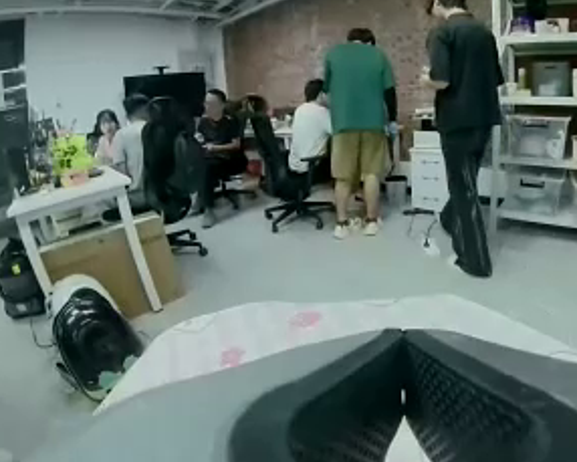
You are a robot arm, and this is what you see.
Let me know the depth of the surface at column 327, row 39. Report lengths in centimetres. 304.2
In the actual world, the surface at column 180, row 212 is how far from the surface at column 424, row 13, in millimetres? 2660
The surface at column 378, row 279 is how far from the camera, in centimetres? 170.2
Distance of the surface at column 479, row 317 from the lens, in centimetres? 35.3
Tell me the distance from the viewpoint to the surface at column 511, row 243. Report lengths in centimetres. 167.9
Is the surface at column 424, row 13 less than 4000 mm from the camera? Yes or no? Yes.
